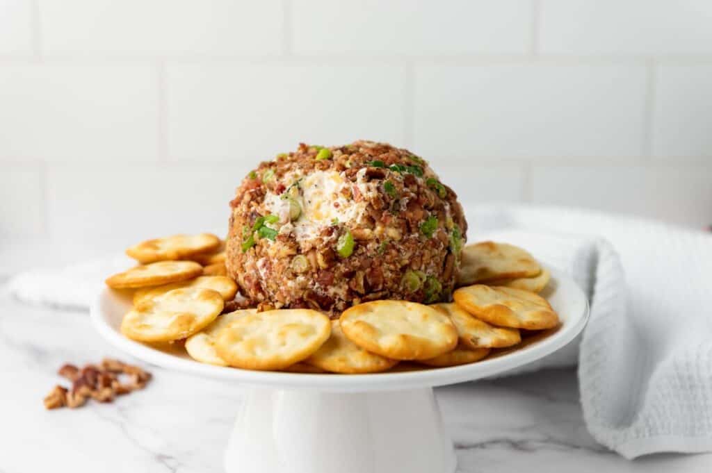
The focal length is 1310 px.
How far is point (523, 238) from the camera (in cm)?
83.4
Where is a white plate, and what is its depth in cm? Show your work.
Pixel: (351, 383)
Edges: (112, 344), (583, 326)
Span in the image = √((583 − 112)² + (344 − 326)²) = 471 px
Real span ≈ 21.3 cm
Depth = focal length × real span ÷ span in the image = 1310 × 21.3 ÷ 471 = 59.2 cm
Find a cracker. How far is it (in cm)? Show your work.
Pixel: (398, 328)
Edges: (338, 320), (455, 337)
Span in the image = √((455 − 338)² + (337 − 320)²) = 118 px
Real span ≈ 5.4 cm
Depth = focal length × real span ÷ span in the image = 1310 × 5.4 ÷ 118 = 59.9 cm
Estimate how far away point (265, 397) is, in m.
0.664
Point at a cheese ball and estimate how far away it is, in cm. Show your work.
Pixel: (343, 228)
Edges: (230, 233), (465, 224)
Span in the image = √((465 − 230)² + (233 − 224)²) = 235 px
Real span ≈ 11.6 cm
Depth = focal length × real span ÷ span in the image = 1310 × 11.6 ÷ 235 = 64.7 cm
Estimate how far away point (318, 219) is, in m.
0.642
